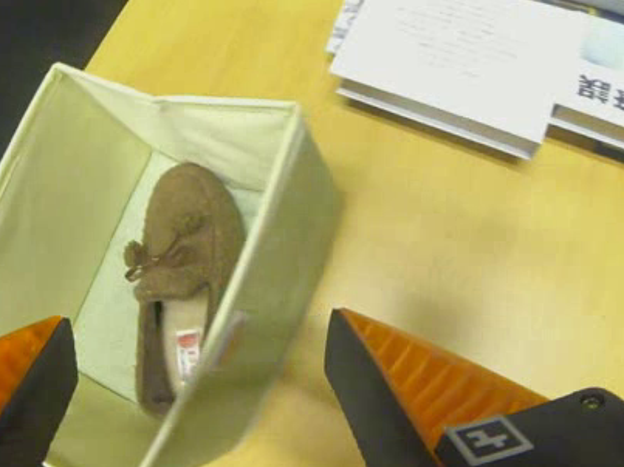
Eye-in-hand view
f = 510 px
Who's closer to the camera, the cream fabric storage box @ (x=61, y=197) or pixel (x=191, y=115)?
Pixel (x=191, y=115)

Which of the wooden table @ (x=525, y=276) or pixel (x=30, y=337) is the shorter distance from the camera?
Pixel (x=30, y=337)

Report the depth value at pixel (x=48, y=11).
74.5 cm

Looking at this photo, what's the depth of pixel (x=102, y=384)?
40.5 cm

i need the depth for pixel (x=369, y=150)
40.9 cm

please estimate depth for pixel (x=271, y=204)
24.7 cm

how far is the wooden table @ (x=525, y=276) from pixel (x=191, y=115) in real life
27.3 cm

